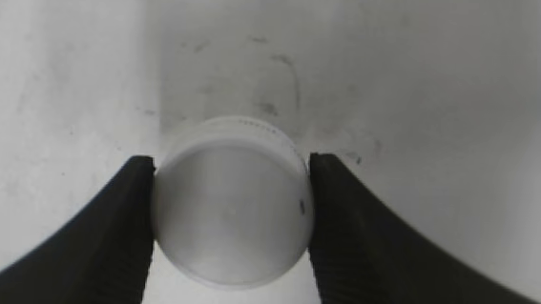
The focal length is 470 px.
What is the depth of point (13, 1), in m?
0.128
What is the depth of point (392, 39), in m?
0.123
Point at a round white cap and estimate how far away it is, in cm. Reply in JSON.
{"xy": [233, 202], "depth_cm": 10.8}
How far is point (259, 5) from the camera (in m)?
0.123
